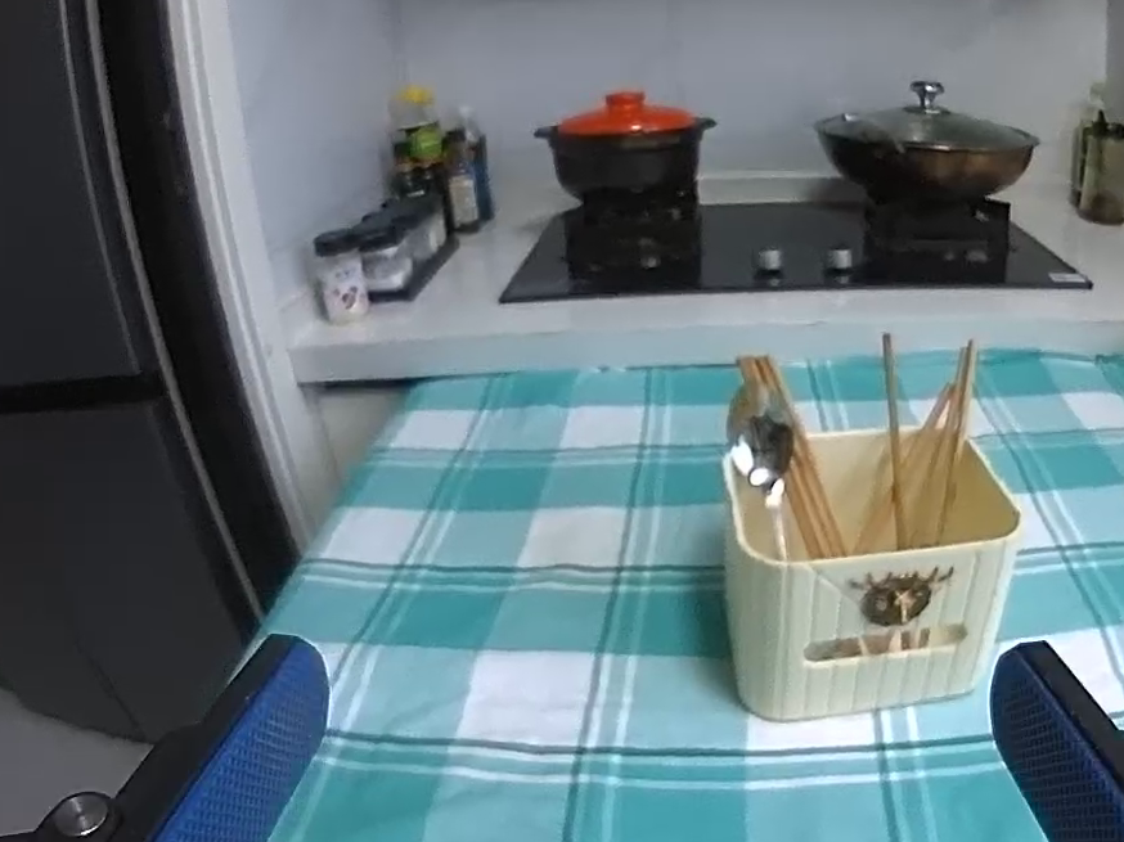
- Which direction, right or left, would a robot push the wok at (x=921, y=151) to get it to the fridge at (x=79, y=469)?
- left
- For a robot that picked up the wok, which way would it carry it to reach the red-lidded pot at (x=621, y=151), left or right in the frame?
- left
- Does the red-lidded pot at (x=621, y=151) come in wider than 10 cm?
- yes
- To land on the wok, should the fridge at (x=79, y=469) move up or down on screen?
- up
- Relative to the red-lidded pot at (x=621, y=151), is the fridge at (x=79, y=469) up or down in the image?
- down
